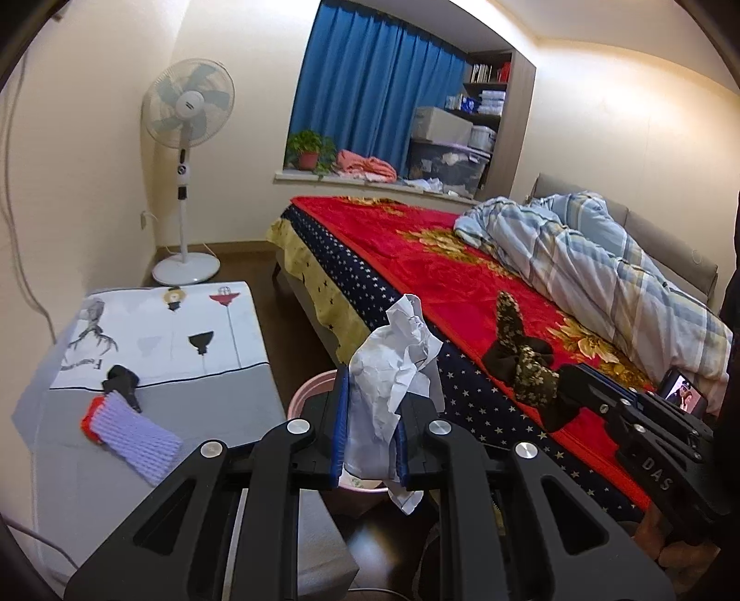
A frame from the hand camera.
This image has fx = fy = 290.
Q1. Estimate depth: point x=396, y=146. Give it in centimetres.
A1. 238.0 cm

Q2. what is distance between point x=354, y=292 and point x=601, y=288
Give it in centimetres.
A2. 61.7 cm

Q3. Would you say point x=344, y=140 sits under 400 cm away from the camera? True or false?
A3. True

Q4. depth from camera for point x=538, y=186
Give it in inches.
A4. 79.9 in

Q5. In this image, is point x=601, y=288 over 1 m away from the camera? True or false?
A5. False

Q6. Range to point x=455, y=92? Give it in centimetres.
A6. 232.2 cm

